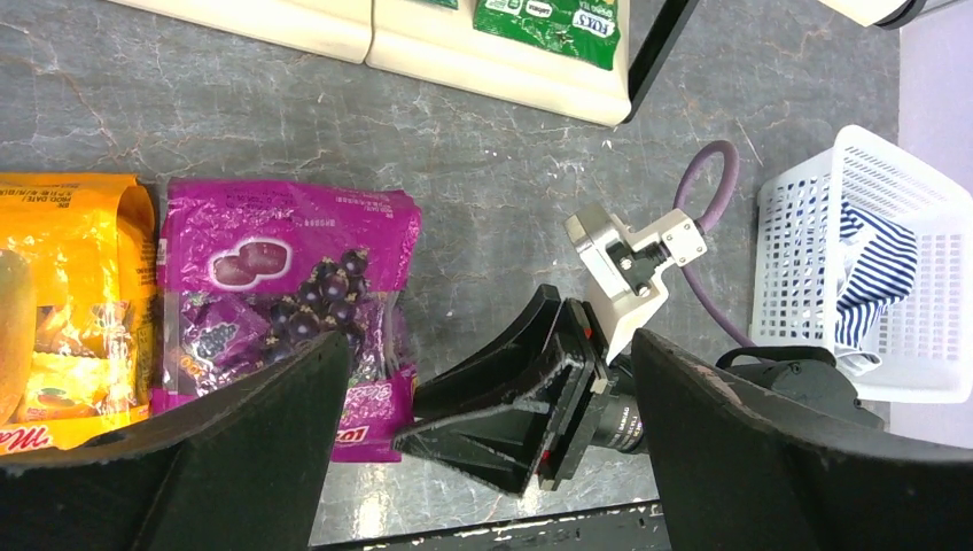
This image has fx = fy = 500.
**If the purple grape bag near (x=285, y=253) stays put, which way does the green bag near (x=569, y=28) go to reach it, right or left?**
left

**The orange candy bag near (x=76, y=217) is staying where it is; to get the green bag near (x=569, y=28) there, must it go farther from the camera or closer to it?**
closer

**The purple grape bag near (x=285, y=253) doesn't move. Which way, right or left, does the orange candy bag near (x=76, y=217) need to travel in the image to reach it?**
right

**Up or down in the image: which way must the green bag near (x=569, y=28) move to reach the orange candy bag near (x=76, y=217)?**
down

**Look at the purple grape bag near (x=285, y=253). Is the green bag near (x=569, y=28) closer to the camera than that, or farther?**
farther

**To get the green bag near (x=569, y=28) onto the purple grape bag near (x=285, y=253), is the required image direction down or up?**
down

